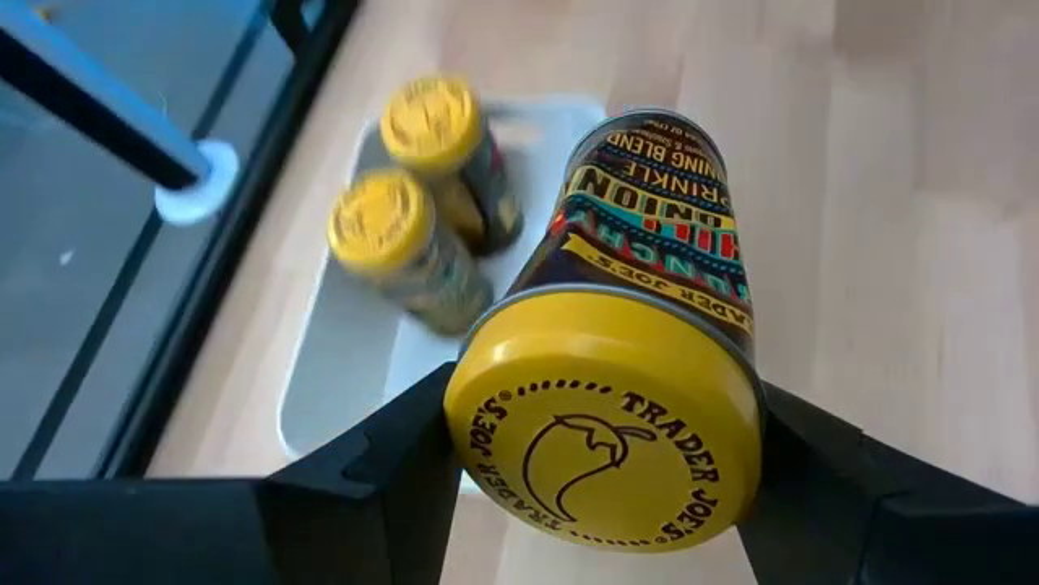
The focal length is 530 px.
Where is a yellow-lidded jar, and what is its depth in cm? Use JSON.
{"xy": [625, 351], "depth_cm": 6.5}
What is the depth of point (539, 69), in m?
0.39
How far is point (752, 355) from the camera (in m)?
0.08
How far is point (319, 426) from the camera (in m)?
0.26
